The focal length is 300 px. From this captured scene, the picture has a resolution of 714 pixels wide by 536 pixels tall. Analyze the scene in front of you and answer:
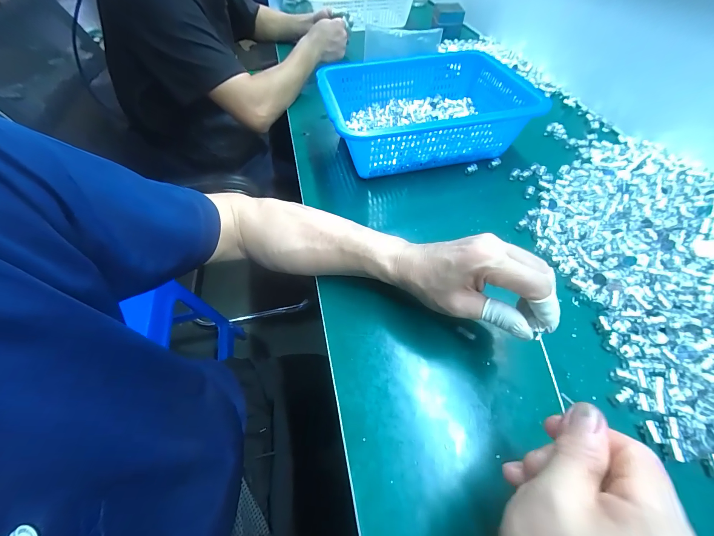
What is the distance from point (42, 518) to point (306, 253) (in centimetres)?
24.8

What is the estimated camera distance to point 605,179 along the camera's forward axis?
425mm

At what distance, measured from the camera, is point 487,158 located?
1.582 feet

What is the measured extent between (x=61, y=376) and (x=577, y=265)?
0.472 m

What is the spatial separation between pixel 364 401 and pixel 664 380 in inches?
10.68

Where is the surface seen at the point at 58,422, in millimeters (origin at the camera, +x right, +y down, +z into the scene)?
(-174, 90, 175)

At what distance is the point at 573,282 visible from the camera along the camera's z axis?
1.121 feet

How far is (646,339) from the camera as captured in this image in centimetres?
29.4

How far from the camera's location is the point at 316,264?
33.1 centimetres

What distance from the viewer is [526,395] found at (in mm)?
273

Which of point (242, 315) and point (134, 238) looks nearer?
point (134, 238)

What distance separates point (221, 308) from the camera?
1.148 metres

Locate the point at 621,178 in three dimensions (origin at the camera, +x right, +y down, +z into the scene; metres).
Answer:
(0.363, -0.123, 0.413)

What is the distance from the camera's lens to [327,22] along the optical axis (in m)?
0.638

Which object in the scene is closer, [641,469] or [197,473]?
[641,469]

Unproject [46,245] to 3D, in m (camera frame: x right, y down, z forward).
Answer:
(-0.190, -0.014, 0.183)

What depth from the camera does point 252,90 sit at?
1.821 feet

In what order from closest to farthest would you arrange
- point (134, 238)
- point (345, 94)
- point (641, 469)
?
point (641, 469) → point (134, 238) → point (345, 94)

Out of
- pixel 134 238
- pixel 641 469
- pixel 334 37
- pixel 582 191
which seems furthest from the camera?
pixel 334 37

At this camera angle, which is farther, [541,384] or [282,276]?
[282,276]

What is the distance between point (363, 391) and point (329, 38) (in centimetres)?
72.6

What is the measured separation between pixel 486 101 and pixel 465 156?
0.504 feet

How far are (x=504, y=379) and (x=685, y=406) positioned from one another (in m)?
0.146
